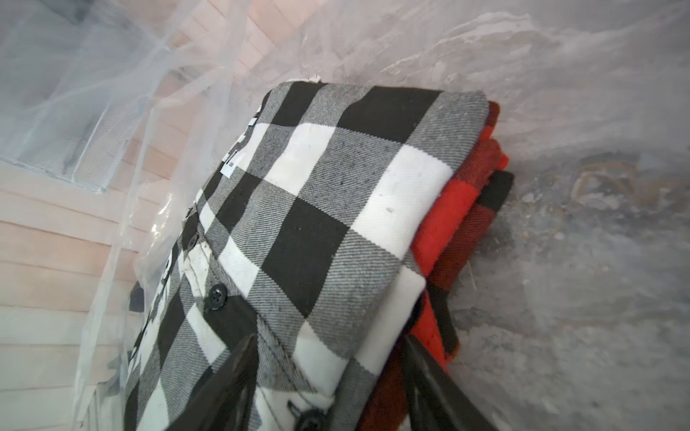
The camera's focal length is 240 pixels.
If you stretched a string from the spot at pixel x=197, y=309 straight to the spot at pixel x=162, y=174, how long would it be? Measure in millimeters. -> 595 millimeters
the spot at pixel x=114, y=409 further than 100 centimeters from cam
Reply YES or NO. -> NO
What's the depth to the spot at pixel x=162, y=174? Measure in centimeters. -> 61.4 centimeters
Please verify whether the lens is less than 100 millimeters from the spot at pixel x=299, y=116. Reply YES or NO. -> NO
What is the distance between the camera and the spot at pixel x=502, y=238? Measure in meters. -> 0.118 meters
